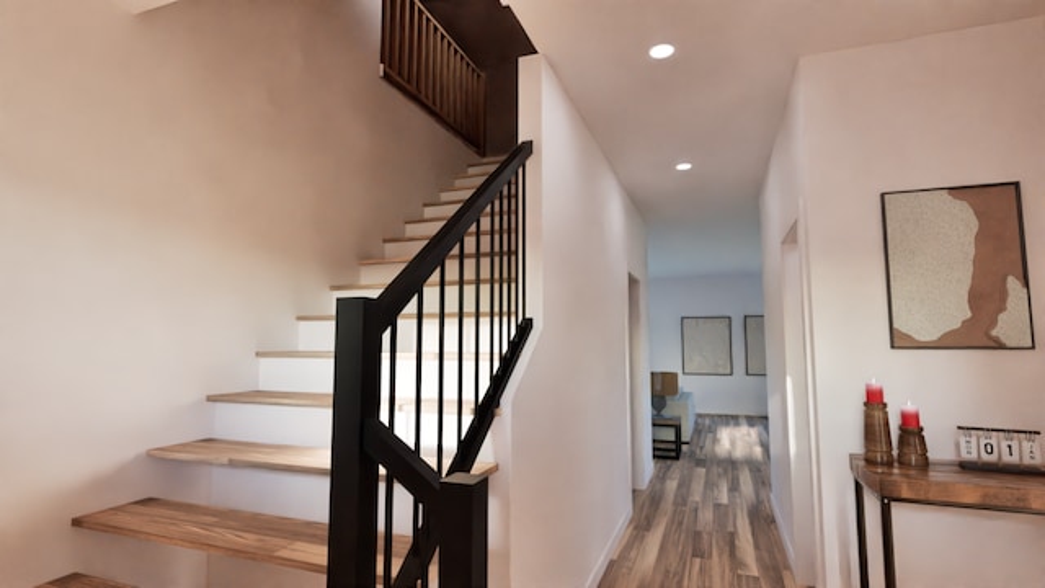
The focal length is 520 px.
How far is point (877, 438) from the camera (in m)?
1.957
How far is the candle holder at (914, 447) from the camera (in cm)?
191.0
